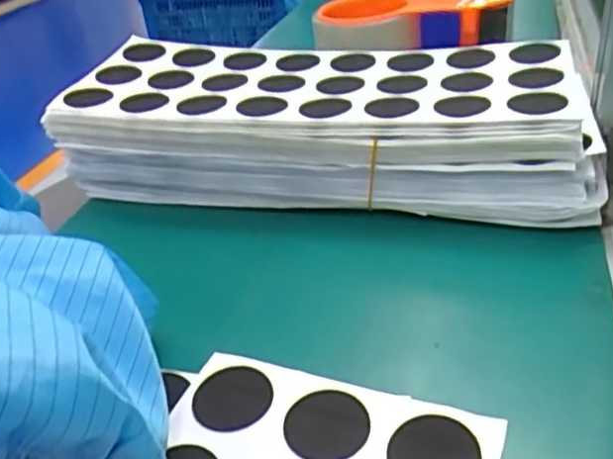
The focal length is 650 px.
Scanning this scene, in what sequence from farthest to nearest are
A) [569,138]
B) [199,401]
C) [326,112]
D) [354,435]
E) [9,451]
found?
[326,112], [569,138], [199,401], [354,435], [9,451]

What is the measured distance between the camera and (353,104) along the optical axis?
0.363 m

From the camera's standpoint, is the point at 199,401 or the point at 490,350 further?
the point at 490,350

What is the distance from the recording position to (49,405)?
154mm

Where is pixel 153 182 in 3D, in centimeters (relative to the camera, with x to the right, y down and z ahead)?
(-9.1, -2.8, 39.0)

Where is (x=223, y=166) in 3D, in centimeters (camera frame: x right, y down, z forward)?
(-4.8, -3.6, 37.3)

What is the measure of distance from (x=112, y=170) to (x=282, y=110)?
112 mm

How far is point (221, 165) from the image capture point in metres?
0.374

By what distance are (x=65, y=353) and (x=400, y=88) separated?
276 millimetres

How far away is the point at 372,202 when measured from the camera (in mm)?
361

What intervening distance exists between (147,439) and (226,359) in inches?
3.10

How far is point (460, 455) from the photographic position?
0.206 meters

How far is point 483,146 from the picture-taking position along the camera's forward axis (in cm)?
33.1

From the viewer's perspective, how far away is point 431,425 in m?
0.220

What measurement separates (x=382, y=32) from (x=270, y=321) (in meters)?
0.234

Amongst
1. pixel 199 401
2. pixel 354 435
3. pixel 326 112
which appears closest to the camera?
pixel 354 435

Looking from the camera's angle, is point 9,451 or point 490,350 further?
point 490,350

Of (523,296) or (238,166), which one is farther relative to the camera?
(238,166)

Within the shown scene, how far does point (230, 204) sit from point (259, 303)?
0.209 feet

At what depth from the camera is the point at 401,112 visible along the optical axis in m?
0.347

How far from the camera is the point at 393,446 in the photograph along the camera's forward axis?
0.215 metres

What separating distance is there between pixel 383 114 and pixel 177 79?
5.51 inches

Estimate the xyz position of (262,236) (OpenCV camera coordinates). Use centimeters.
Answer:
(-2.5, 0.4, 37.6)
